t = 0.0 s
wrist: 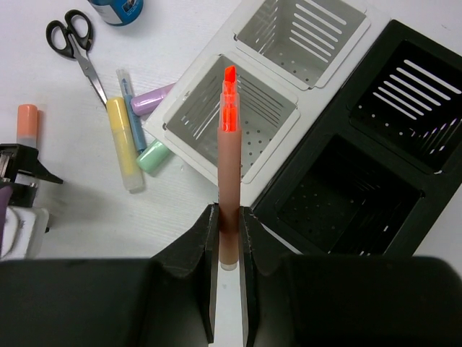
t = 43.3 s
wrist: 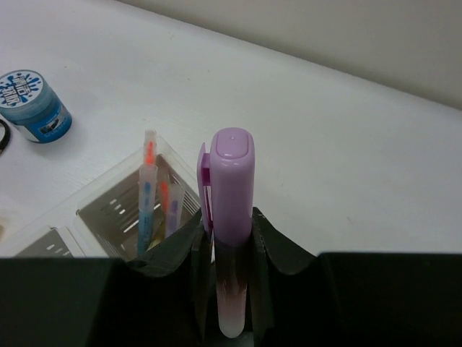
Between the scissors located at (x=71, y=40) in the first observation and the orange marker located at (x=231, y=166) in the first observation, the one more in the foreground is the orange marker.
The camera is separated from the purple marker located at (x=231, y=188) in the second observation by 86 mm.
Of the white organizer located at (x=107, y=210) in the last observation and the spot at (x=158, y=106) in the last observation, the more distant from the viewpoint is the spot at (x=158, y=106) in the last observation.
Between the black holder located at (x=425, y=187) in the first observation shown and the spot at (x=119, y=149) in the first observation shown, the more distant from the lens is the spot at (x=119, y=149) in the first observation shown.
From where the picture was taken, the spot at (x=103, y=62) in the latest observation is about 452 mm away.
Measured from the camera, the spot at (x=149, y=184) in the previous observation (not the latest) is 352 mm away.
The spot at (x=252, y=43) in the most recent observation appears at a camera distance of 482 mm.
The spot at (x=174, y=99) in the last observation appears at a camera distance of 422 mm.
